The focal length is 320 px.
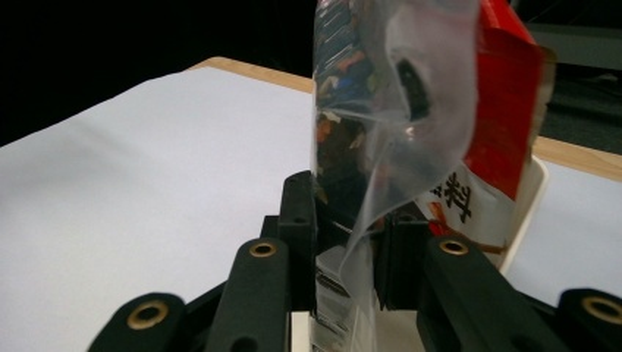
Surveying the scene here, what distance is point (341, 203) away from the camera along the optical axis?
0.083 m

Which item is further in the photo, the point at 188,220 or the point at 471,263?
the point at 188,220

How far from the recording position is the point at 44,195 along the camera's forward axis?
0.411 metres

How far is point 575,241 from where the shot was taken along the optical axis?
27.7 centimetres

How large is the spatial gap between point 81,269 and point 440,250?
0.362m

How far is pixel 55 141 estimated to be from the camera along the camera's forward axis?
1.679ft

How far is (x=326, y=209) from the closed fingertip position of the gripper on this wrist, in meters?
0.029

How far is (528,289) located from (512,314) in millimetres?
253

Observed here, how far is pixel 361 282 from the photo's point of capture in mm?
85

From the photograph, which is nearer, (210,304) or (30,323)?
(210,304)

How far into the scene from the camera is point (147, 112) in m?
0.549

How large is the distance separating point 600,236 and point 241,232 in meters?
0.328

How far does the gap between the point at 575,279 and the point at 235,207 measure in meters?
0.314

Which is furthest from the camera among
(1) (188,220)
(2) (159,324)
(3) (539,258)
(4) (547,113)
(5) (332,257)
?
(4) (547,113)

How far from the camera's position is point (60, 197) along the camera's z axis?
15.87 inches

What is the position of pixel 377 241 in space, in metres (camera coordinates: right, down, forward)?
(0.017, 0.017, 0.083)

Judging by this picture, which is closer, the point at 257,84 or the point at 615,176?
the point at 615,176

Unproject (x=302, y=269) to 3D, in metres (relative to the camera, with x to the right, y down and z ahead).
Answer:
(-0.002, 0.023, 0.078)

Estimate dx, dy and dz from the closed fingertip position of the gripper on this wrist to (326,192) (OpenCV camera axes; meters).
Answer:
(-0.005, -0.002, -0.029)

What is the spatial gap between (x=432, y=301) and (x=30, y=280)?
1.298 feet

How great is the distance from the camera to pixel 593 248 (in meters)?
0.270

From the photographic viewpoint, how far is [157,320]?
55mm

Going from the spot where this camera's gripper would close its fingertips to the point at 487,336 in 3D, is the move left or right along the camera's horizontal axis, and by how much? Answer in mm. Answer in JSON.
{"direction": "right", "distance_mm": 18}

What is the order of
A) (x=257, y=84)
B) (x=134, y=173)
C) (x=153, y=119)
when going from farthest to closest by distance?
(x=257, y=84) → (x=153, y=119) → (x=134, y=173)

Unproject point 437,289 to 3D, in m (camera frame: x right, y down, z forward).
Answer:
(0.026, 0.023, 0.065)

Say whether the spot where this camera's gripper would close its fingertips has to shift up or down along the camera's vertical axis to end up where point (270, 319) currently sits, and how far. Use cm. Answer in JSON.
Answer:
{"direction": "down", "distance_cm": 1.7}

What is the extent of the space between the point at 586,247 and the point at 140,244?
41.6cm
